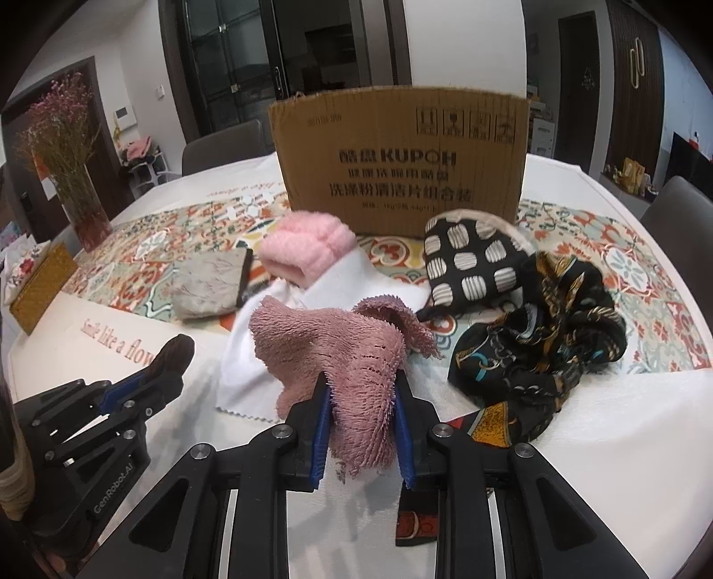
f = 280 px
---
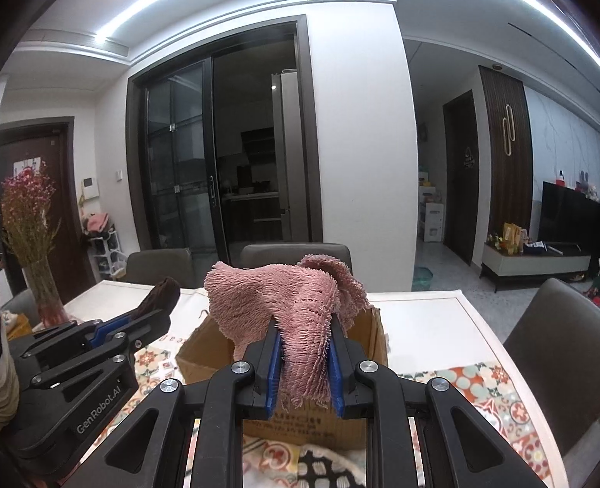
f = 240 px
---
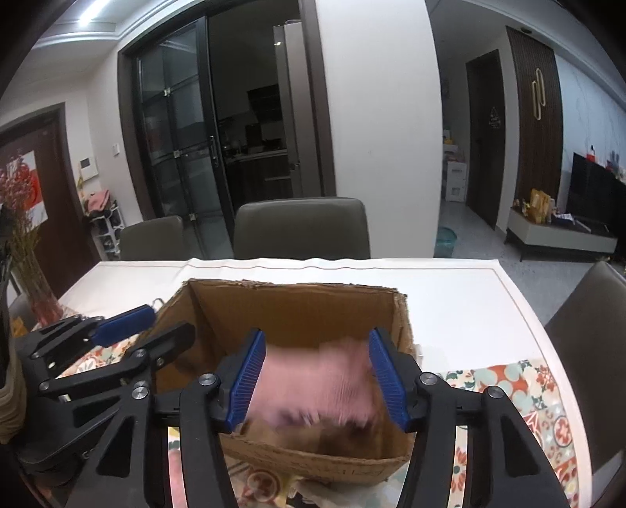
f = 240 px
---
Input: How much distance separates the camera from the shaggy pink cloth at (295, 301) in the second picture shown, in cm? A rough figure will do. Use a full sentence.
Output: Judging by eye, the shaggy pink cloth at (295, 301) in the second picture shown is 12 cm from the camera.
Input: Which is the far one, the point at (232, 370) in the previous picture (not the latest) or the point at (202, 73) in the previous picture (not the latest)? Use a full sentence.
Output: Seen from the camera, of the point at (232, 370) in the previous picture (not the latest) and the point at (202, 73) in the previous picture (not the latest) the further one is the point at (202, 73) in the previous picture (not the latest).
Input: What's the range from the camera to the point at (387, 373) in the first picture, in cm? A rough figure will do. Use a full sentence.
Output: The camera is separated from the point at (387, 373) in the first picture by 11 cm.
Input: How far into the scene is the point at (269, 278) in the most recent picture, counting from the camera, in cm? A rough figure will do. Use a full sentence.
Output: The point at (269, 278) in the most recent picture sits 51 cm from the camera.
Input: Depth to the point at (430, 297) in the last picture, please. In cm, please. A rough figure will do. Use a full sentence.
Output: The camera sees the point at (430, 297) in the last picture at a depth of 41 cm.
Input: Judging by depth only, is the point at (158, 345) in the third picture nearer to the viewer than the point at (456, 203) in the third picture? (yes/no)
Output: yes
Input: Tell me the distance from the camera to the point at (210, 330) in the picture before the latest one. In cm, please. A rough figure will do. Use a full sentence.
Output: The point at (210, 330) in the picture before the latest one appears at a camera distance of 30 cm.
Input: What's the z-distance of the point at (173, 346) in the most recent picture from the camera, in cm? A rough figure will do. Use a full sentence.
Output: The point at (173, 346) in the most recent picture has a depth from the camera of 11 cm.
